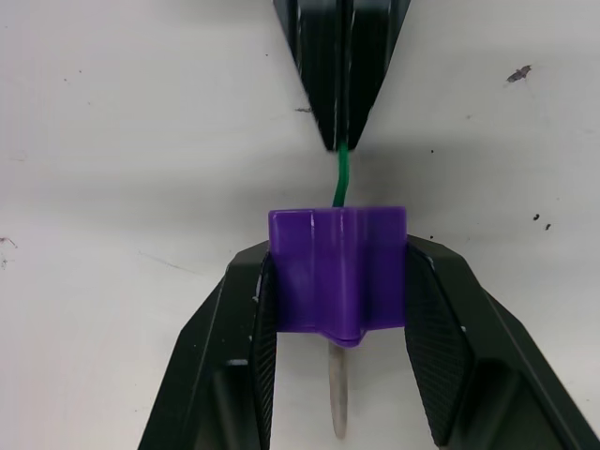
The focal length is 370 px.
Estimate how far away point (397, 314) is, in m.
0.08
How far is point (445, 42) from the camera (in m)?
0.10
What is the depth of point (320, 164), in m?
0.10
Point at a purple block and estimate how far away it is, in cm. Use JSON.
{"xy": [338, 257], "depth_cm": 7.9}
